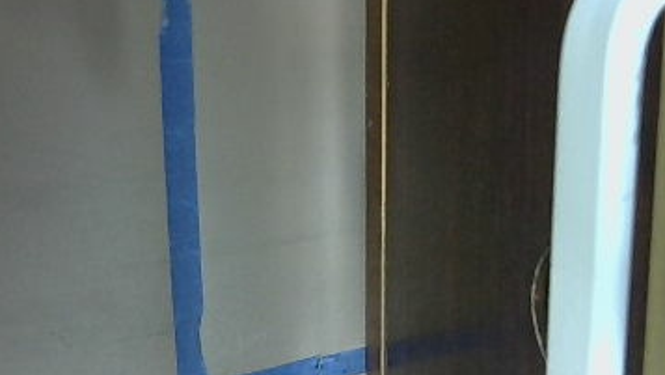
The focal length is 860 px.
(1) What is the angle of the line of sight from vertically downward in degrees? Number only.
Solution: 28
